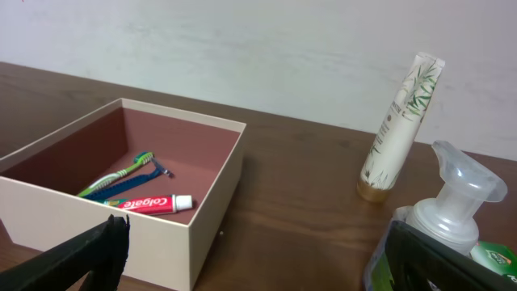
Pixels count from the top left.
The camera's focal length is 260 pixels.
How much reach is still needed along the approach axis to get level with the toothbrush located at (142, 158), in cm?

27.3 cm

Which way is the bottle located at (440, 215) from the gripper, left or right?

right

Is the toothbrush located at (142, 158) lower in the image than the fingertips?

no

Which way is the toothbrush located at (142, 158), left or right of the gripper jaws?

left

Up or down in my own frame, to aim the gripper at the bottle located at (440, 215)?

down

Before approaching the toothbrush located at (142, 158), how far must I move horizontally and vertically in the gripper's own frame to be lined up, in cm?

17.1 cm to the left; 11.0 cm down

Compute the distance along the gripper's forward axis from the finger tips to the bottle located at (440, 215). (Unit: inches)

3.0 in

